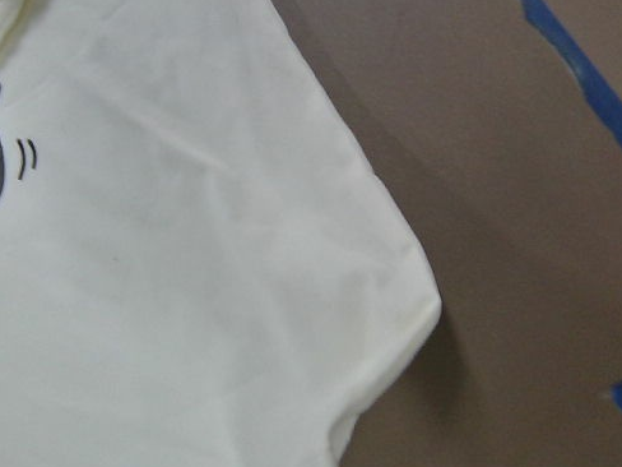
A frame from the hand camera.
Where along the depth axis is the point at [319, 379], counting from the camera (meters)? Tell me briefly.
Around 0.250 m.

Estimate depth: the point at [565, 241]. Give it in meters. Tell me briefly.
0.236 m.

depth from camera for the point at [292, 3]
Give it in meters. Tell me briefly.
About 0.274 m.

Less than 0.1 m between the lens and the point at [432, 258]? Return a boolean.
false

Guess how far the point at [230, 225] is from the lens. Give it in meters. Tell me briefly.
0.272 m or so.

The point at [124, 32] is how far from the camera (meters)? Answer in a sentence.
It's 0.296 m away.

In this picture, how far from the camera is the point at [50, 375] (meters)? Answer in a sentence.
It's 0.292 m away.

